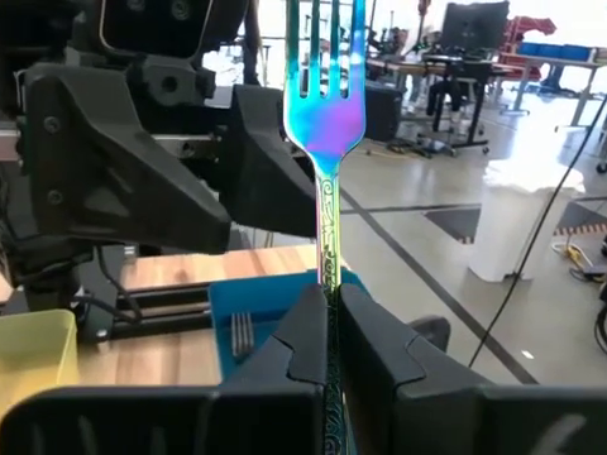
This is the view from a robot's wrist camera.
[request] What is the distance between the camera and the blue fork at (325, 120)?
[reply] The camera is 0.11 metres from the blue fork at (325, 120).
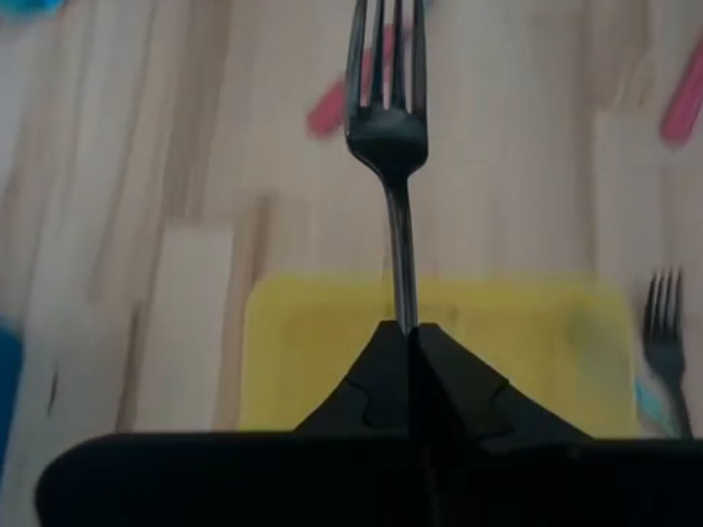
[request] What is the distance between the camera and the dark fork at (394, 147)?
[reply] The camera is 0.12 metres from the dark fork at (394, 147).
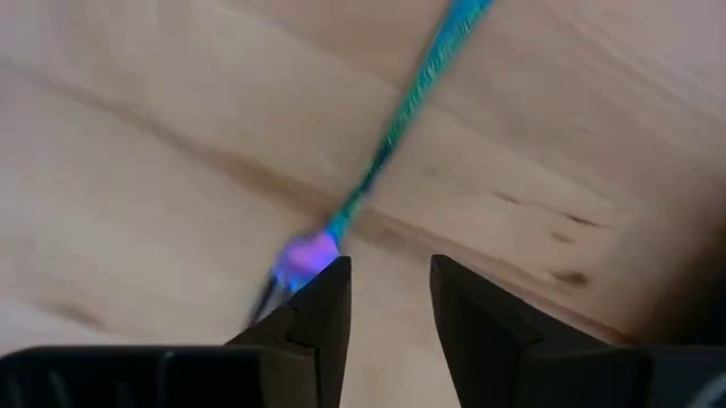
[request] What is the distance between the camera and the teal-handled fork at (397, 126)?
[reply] The camera is 0.13 metres from the teal-handled fork at (397, 126).
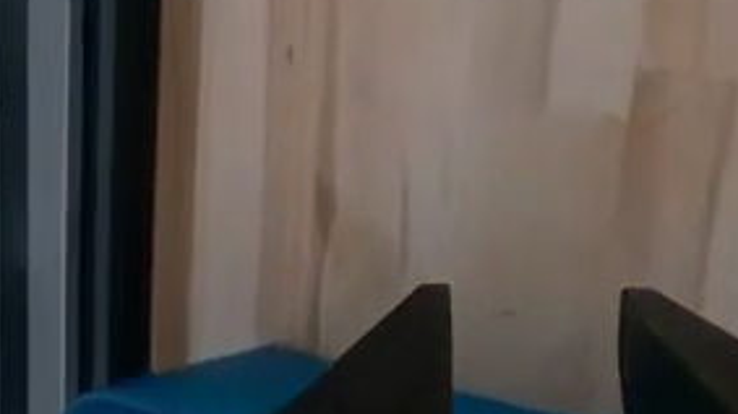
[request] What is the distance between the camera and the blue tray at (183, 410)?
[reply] The camera is 0.22 metres from the blue tray at (183, 410).
